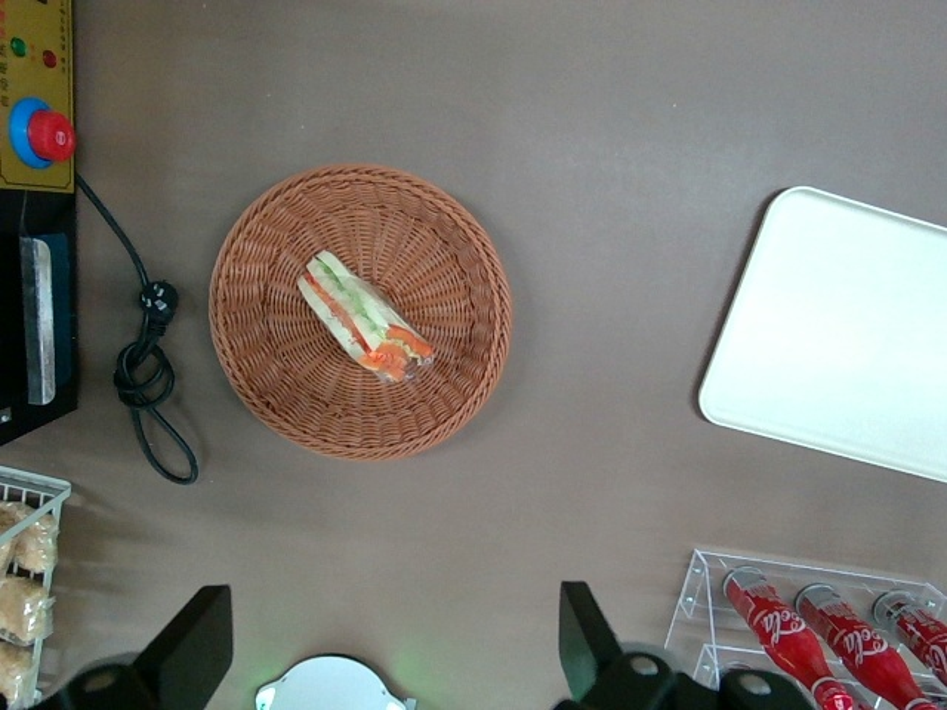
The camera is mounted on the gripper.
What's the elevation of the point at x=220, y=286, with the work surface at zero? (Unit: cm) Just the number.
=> 5.6
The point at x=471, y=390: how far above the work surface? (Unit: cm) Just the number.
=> 4.7
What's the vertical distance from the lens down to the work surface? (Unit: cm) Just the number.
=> 61.3
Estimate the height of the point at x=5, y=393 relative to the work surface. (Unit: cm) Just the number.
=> 13.3
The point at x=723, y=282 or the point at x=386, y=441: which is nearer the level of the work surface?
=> point at x=723, y=282
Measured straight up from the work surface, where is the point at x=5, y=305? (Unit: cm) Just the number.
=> 12.7
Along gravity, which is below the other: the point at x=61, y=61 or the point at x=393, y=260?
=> point at x=393, y=260
